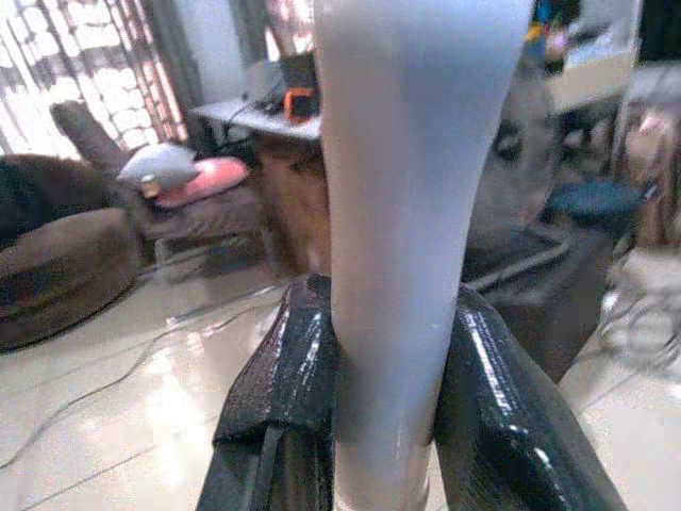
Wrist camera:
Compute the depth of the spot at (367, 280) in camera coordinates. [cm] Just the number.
6.3
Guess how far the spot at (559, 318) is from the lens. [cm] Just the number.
92.9
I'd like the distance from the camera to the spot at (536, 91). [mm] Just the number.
923
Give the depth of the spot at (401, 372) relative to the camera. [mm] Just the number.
69
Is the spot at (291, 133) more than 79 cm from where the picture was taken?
yes
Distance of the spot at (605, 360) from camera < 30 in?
no
